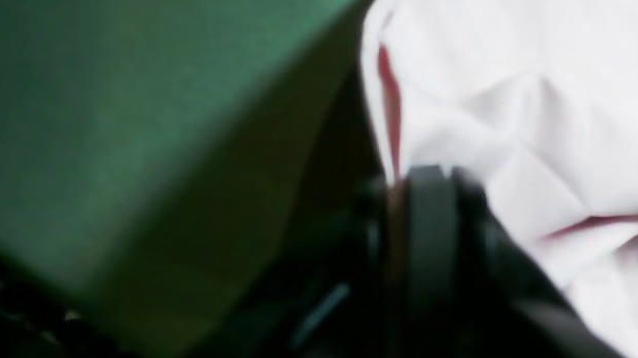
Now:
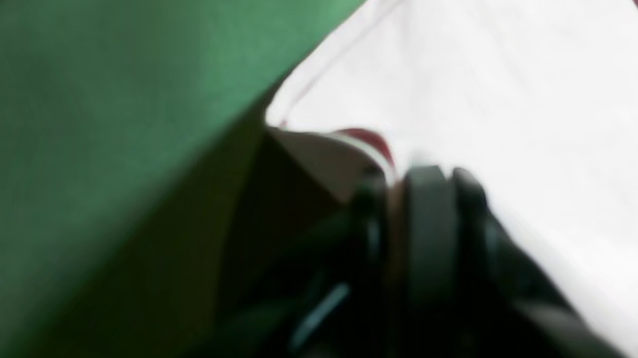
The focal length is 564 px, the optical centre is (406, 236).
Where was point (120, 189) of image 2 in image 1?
[238, 70]
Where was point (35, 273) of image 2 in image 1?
[157, 149]
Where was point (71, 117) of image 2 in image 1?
out of view
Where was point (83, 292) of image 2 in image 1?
[201, 172]
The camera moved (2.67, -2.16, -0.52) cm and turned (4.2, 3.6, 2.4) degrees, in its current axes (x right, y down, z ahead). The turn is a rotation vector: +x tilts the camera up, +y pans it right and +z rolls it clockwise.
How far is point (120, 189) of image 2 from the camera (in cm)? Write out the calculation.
Match in image 1: (238, 70)
Lens distortion: small
With the camera's turn undone = (238, 70) rotated by (-4.2, -3.6, -2.4) degrees = (196, 119)
Parallax in x = 196 − 120 = 76 px
Pixels from centre = 196 − 406 = -210 px
Depth = (focal length × move right − pixels from centre × move ahead) ÷ parallax = (564 × 2.67 − (-210) × (-0.52)) ÷ 76 = (1505.88 − 109.2) ÷ 76 = 1396.68 ÷ 76 = 18.4 cm
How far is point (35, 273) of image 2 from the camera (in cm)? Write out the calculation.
Match in image 1: (157, 149)
Lens distortion: small
With the camera's turn undone = (157, 149) rotated by (-4.2, -3.6, -2.4) degrees = (113, 200)
Parallax in x = 113 − 35 = 78 px
Pixels from centre = 113 − 406 = -293 px
Depth = (focal length × move right − pixels from centre × move ahead) ÷ parallax = (564 × 2.67 − (-293) × (-0.52)) ÷ 78 = (1505.88 − 152.36) ÷ 78 = 1353.52 ÷ 78 = 17.4 cm
